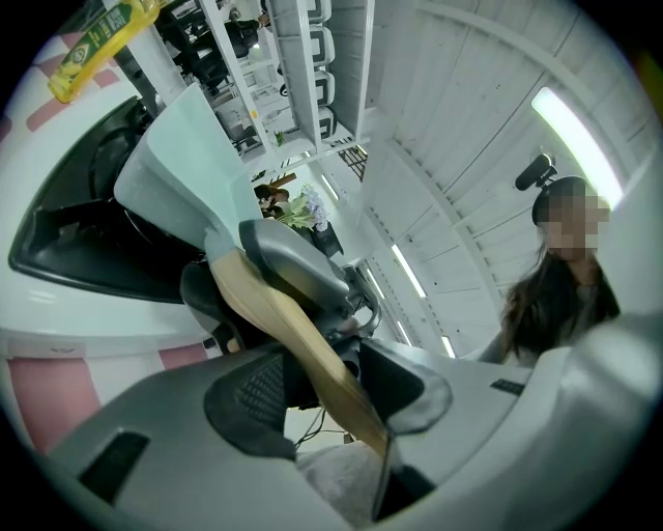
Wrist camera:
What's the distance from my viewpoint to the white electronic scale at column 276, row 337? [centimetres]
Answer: No white electronic scale in view, so I can't say.
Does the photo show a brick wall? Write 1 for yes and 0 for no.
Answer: 0
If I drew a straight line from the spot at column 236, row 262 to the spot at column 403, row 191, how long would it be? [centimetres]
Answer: Somewhere around 311 cm.
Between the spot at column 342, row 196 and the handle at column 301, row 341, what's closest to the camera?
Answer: It's the handle at column 301, row 341.
